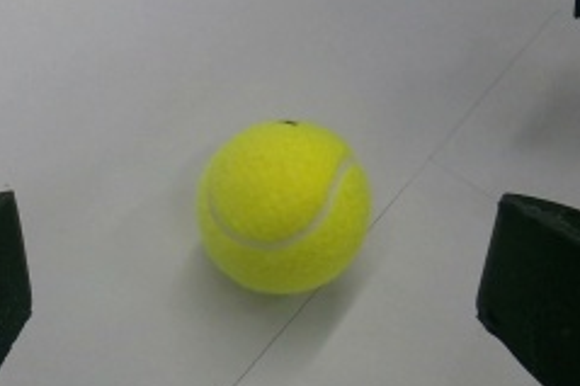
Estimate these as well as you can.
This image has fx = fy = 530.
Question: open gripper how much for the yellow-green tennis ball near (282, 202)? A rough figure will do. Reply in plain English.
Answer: The breadth of the yellow-green tennis ball near (282, 202) is about 6 cm.

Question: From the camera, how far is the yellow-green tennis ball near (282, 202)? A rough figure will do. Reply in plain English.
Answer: The distance from the camera to the yellow-green tennis ball near (282, 202) is 17 cm.

